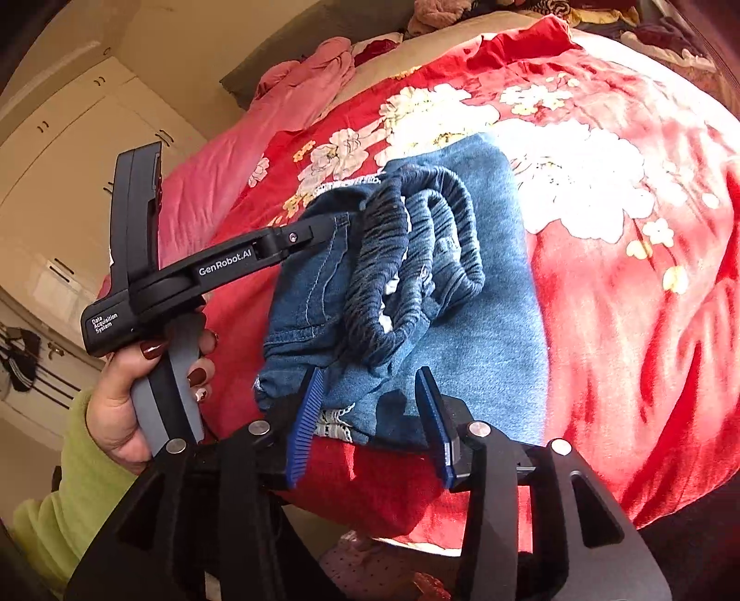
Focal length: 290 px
How far apart are the spot at pixel (298, 303) and the spot at pixel (226, 294) in real space, point to point? Answer: About 24.1 cm.
How far apart are the spot at pixel (306, 345) and the spot at pixel (261, 155) in real space, point to point? Answer: About 68.7 cm.
How far apart are the spot at pixel (560, 133) and the spot at pixel (183, 125) in real space, point to point? Answer: About 323.6 cm.
